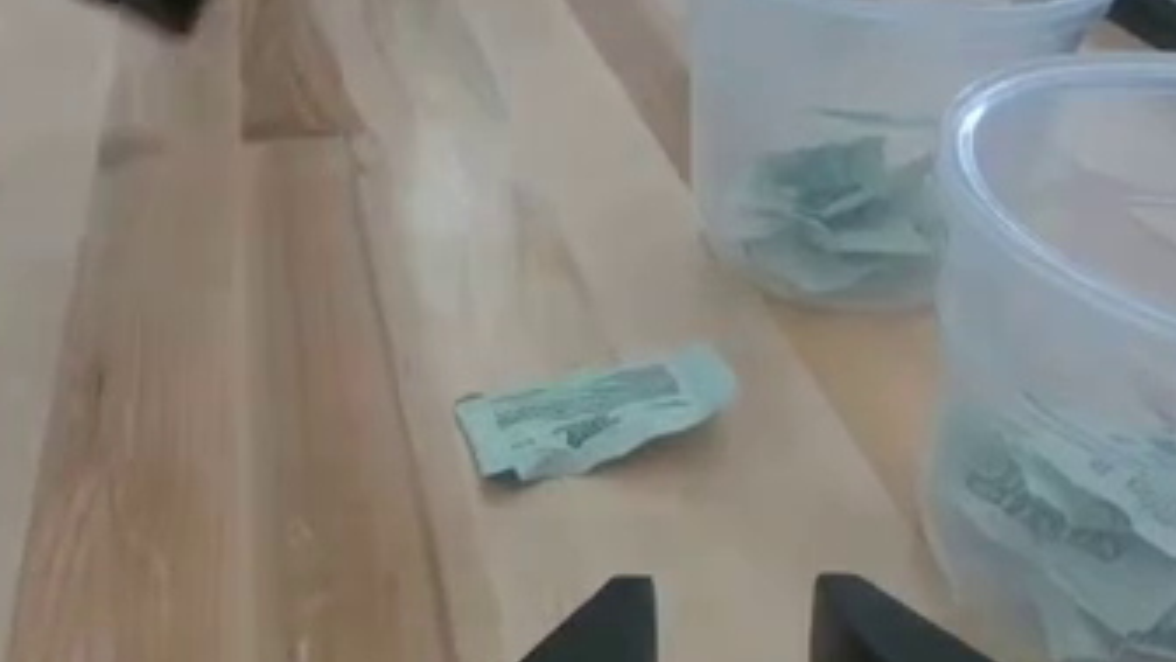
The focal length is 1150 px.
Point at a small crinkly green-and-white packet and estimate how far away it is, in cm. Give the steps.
Pixel: (558, 429)
Edges: (470, 446), (734, 388)
Size in the image = sqrt((734 - 470)^2 + (446 - 388)^2) = 270 px
Actual size ≈ 6.5 cm
Distance = focal length * actual size / size in the image = 1150 * 6.5 / 270 = 27.7 cm
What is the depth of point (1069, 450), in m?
0.182
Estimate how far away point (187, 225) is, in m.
0.329
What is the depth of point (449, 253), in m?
0.323
